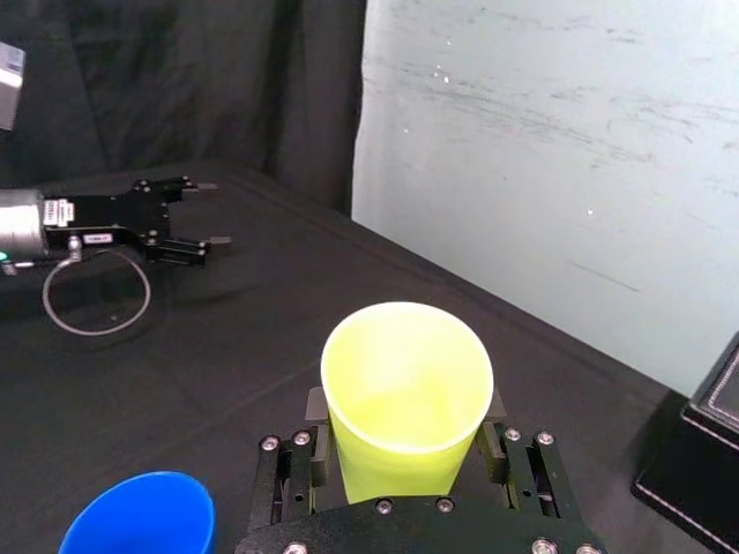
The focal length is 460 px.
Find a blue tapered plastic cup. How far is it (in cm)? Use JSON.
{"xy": [159, 513], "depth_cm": 23.9}
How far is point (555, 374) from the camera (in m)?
0.438
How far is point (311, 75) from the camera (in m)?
0.895
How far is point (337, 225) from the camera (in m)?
0.680
